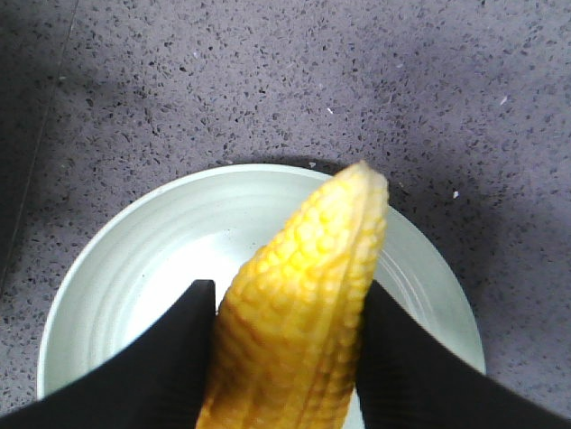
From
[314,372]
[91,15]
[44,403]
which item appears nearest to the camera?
[44,403]

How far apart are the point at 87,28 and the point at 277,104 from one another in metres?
0.105

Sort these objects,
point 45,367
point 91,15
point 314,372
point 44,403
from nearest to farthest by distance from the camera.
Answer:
point 44,403, point 314,372, point 45,367, point 91,15

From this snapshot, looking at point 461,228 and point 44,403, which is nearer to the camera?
point 44,403

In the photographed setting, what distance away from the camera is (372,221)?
0.103 meters

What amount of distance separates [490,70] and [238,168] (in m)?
0.136

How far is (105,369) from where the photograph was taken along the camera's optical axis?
0.076 m

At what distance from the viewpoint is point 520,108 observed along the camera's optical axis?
8.81 inches

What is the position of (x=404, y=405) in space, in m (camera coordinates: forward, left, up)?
(0.076, -0.020, -0.032)

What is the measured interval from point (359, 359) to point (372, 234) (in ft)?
0.101

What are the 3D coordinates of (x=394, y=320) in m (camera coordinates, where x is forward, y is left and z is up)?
(0.095, -0.023, -0.022)

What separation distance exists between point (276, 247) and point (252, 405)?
3.5 cm

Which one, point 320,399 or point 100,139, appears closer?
point 320,399

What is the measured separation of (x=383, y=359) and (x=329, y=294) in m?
0.017

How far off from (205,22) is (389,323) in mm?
190

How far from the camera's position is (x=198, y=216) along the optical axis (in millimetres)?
213

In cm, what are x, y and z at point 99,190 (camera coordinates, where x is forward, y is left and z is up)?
(23.1, 9.5, 1.3)

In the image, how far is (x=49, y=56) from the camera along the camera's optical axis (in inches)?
9.04

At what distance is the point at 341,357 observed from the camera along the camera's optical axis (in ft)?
0.336

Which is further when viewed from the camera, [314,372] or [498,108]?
[498,108]

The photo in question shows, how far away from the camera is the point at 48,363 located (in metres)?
0.208

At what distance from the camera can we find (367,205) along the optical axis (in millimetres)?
102

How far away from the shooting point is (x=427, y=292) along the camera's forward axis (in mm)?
205
